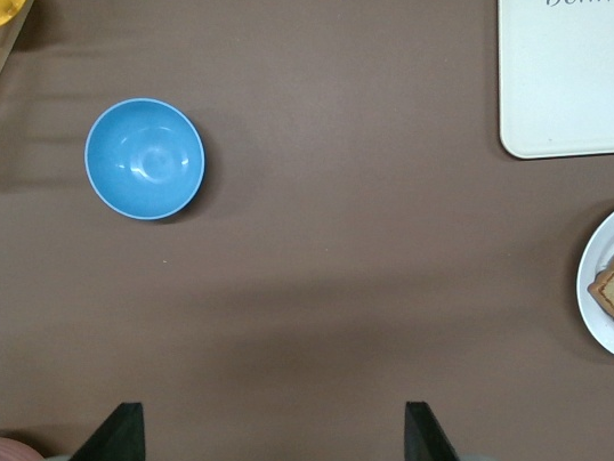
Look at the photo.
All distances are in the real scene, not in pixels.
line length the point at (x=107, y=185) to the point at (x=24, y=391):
31 cm
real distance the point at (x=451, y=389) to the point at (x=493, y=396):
6 cm
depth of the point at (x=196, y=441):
58 cm
